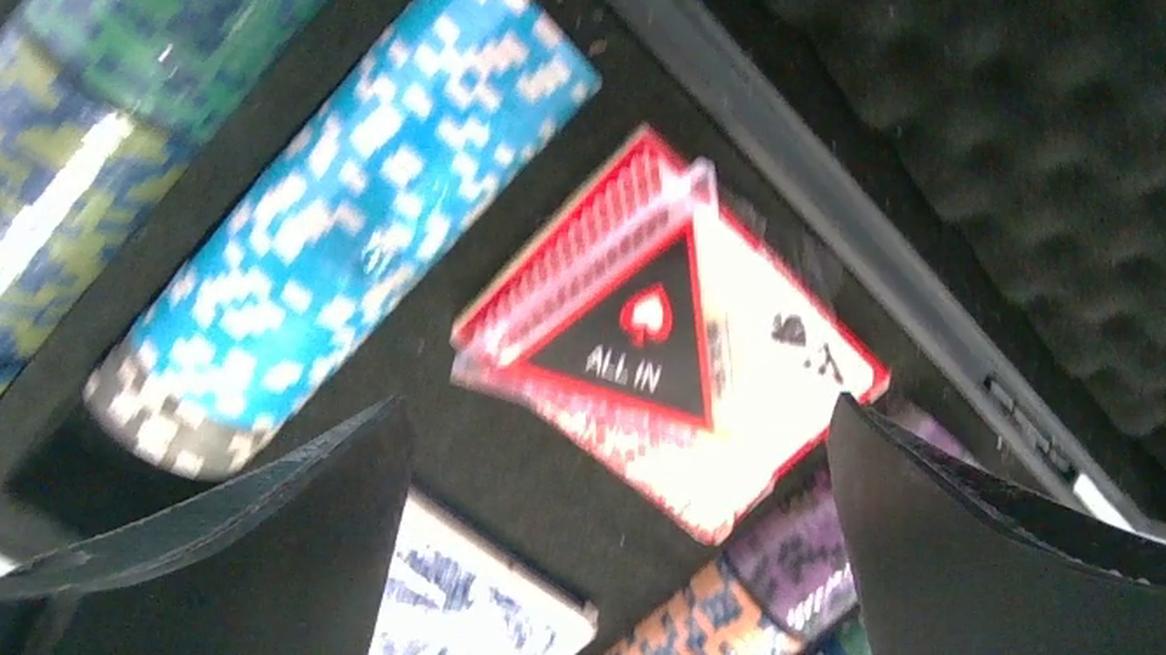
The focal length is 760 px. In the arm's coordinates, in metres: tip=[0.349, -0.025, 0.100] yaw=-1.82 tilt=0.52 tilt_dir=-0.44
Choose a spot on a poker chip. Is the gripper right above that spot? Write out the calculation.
Poker chip: at (35, 173)
Where the gripper would land: (607, 366)
Error right in the picture: about -0.110 m
Error up in the picture: about 0.045 m
Picture right, in the arm's axes = (cos(yaw), sin(yaw)) = (cos(-1.82), sin(-1.82)) = (-0.247, -0.969)
Picture up, in the arm's axes = (-sin(yaw), cos(yaw)) = (0.969, -0.247)
Move = error right * picture right + error up * picture up = -0.110 * (-0.247, -0.969) + 0.045 * (0.969, -0.247) = (0.071, 0.095) m
Target = tip + move = (0.349, -0.025) + (0.071, 0.095) = (0.420, 0.070) m
Distance to move = sqrt(0.071^2 + 0.095^2) = 0.119 m
Lined up (within 0.02 m)? 0.119 >= 0.02, so no
